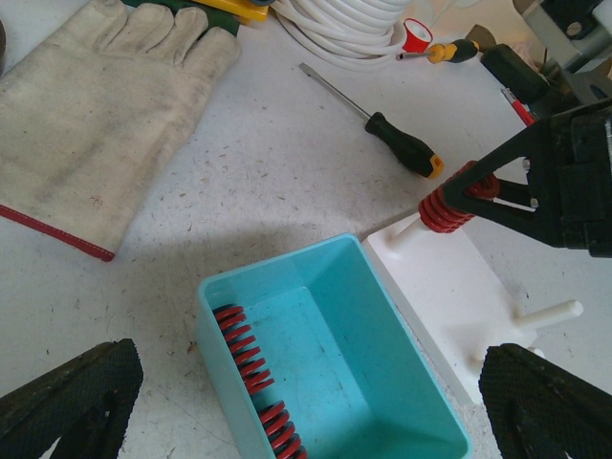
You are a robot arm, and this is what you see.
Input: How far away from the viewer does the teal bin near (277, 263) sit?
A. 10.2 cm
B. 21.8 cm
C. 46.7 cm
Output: B. 21.8 cm
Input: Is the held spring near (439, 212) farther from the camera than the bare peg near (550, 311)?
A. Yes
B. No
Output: B. No
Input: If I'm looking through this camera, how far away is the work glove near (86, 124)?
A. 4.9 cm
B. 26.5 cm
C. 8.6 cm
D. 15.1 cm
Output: B. 26.5 cm
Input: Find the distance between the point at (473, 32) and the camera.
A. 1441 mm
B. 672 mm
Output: B. 672 mm
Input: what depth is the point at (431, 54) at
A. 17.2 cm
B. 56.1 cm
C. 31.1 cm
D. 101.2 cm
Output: B. 56.1 cm
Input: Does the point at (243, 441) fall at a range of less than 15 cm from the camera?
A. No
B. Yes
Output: A. No
